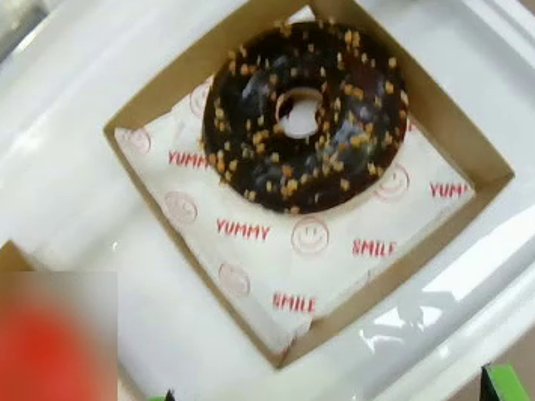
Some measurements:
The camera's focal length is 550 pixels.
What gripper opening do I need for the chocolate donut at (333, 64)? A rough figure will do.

approximately 9 cm

